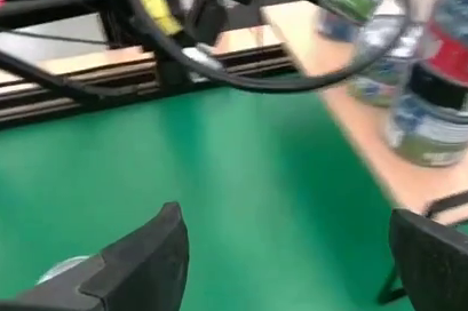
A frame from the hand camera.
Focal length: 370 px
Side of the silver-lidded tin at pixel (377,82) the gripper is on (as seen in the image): left
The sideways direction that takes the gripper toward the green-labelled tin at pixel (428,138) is right.
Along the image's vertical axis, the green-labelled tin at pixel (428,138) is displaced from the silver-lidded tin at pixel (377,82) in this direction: down.
